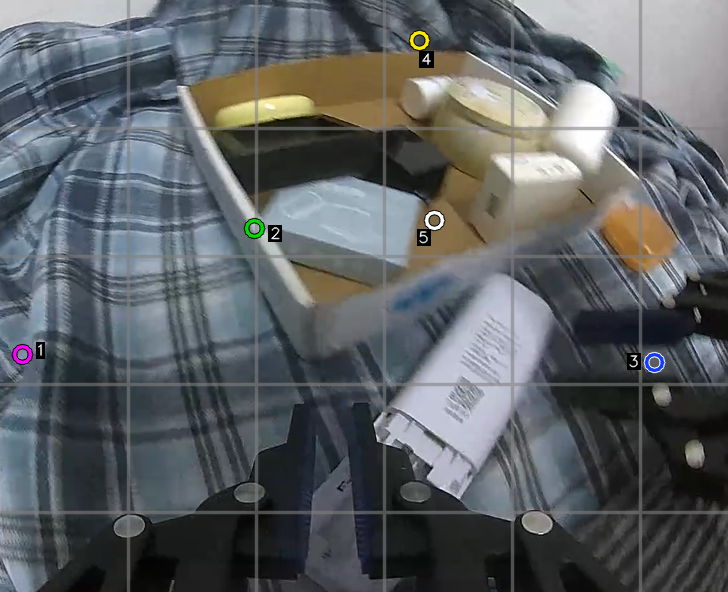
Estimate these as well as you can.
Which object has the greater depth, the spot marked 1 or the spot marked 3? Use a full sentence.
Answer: Given the spot marked 1 and the spot marked 3, the farther one from the lens is the spot marked 3.
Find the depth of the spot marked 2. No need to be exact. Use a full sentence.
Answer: The spot marked 2 appears at a camera distance of 5 inches.
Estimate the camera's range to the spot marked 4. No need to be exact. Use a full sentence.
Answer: The z-distance from the camera to the spot marked 4 is 12 inches.
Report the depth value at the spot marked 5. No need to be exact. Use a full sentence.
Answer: The camera sees the spot marked 5 at a depth of 8 inches.
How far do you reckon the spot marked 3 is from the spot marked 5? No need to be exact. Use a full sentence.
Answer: Taking depth into account, the spot marked 3 and the spot marked 5 are 6 inches apart.
